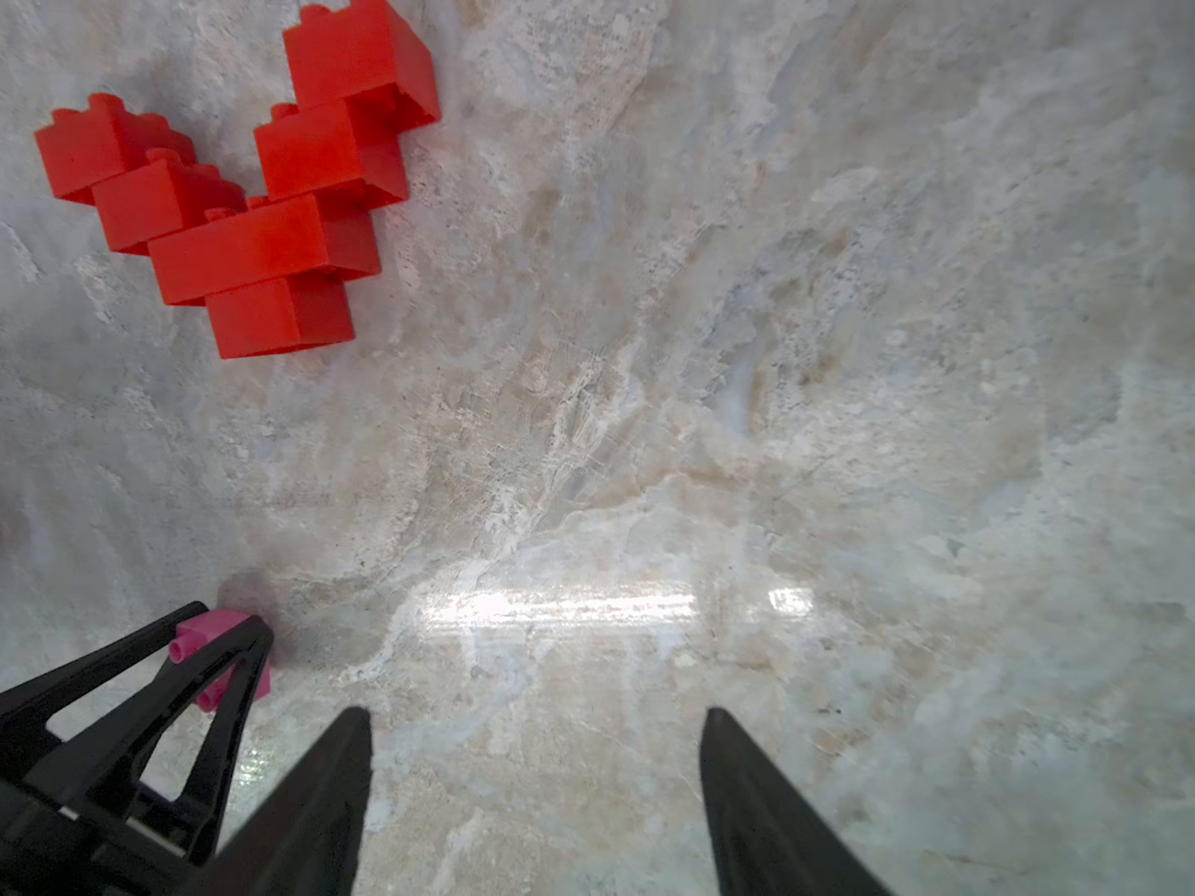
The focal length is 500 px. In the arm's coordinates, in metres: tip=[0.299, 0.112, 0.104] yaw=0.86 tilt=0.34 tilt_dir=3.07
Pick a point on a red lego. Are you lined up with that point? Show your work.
Red lego: pixel (358, 57)
Where the gripper would land: (601, 545)
Error right in the image ≈ -0.065 m
Error up in the image ≈ 0.139 m
Image right, in the arm's axes = (cos(yaw), sin(yaw)) = (cos(0.86), sin(0.86)) = (0.652, 0.758)
Image up, in the arm's axes = (-sin(yaw), cos(yaw)) = (-0.758, 0.652)
Move = error right * image right + error up * image up = -0.065 * (0.652, 0.758) + 0.139 * (-0.758, 0.652) = (-0.148, 0.041) m
Target = tip + move = (0.299, 0.112) + (-0.148, 0.041) = (0.151, 0.153) m
Distance to move = sqrt((-0.148)^2 + 0.041^2) = 0.154 m
Lined up (within 0.02 m)? 0.154 >= 0.02, so no
